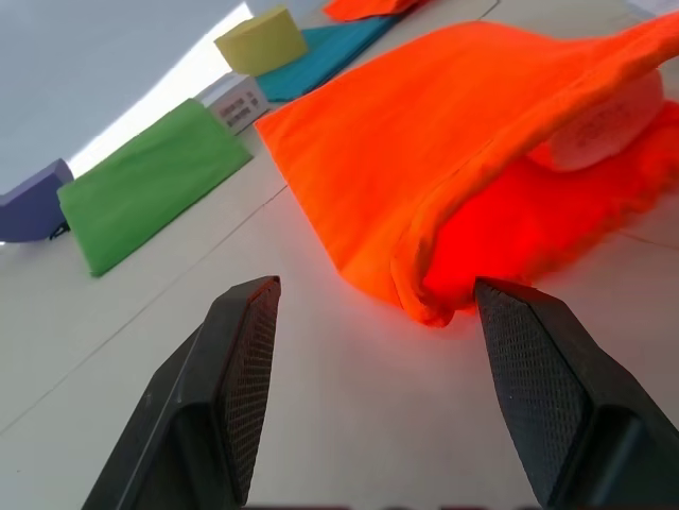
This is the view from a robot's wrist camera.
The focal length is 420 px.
For this image, determine the depth of the point at (673, 186).
A) 0.097 meters
B) 0.190 meters
C) 0.135 meters
C
Say whether the point at (385, 72) sits closer to the lens than the point at (119, 180) does.
A) No
B) Yes
B
How far into the scene is the point at (139, 256), counting from the camera?
A) 0.294 meters
B) 0.549 meters
A
Quick one: the point at (30, 407) nearer the lens than the point at (231, 40)?
A) Yes
B) No
A
